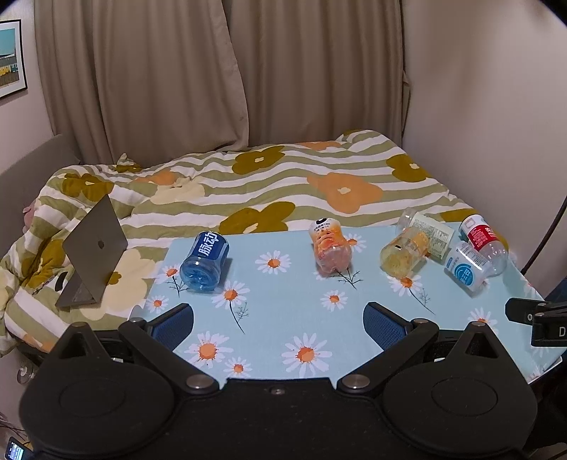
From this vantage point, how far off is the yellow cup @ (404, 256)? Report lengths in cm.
~38.1 cm.
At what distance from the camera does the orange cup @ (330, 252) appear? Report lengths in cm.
~40.3 cm.
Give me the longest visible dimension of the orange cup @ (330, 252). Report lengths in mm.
~98 mm.
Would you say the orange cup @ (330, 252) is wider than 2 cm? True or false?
True.
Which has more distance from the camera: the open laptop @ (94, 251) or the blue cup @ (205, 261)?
The open laptop.
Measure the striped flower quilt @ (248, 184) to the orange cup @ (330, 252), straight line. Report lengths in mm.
~762 mm.
